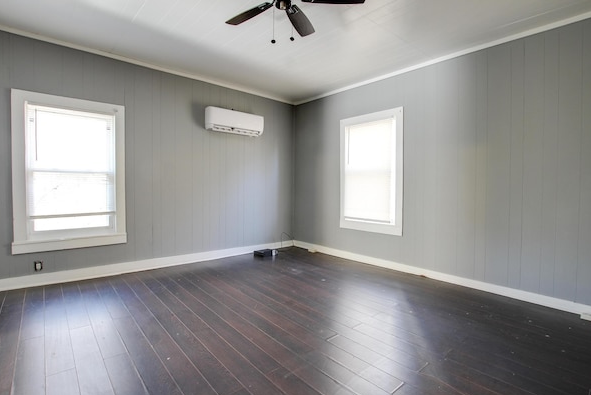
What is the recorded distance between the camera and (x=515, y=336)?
226 centimetres

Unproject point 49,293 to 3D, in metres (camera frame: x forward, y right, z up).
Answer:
(3.03, -2.55, -0.99)

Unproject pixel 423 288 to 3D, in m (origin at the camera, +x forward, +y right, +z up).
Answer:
(3.31, 1.46, -1.04)

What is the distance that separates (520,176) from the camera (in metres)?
3.01

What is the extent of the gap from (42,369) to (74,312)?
35.2 inches

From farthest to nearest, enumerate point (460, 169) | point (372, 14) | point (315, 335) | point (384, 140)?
point (384, 140) → point (460, 169) → point (372, 14) → point (315, 335)

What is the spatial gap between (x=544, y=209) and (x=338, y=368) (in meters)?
2.60

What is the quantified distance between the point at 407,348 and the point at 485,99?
2790 millimetres

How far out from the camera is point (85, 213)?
3.52m

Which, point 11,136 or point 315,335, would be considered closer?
point 315,335

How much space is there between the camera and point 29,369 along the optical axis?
180 centimetres

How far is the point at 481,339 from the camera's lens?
7.25 feet

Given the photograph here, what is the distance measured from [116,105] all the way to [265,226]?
2.87 m

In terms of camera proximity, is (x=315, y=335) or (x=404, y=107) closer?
(x=315, y=335)

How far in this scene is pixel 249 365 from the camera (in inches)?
73.4

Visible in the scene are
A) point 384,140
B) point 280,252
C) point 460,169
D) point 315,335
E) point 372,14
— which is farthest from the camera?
point 280,252

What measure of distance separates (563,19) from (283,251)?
449 centimetres

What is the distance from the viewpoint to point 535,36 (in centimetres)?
289

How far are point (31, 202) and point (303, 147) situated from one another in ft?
12.8

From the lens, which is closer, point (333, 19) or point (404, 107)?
point (333, 19)

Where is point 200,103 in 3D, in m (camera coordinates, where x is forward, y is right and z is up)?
(4.40, -1.43, 1.42)

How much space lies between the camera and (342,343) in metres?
2.14

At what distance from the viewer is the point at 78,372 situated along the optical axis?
5.83 feet
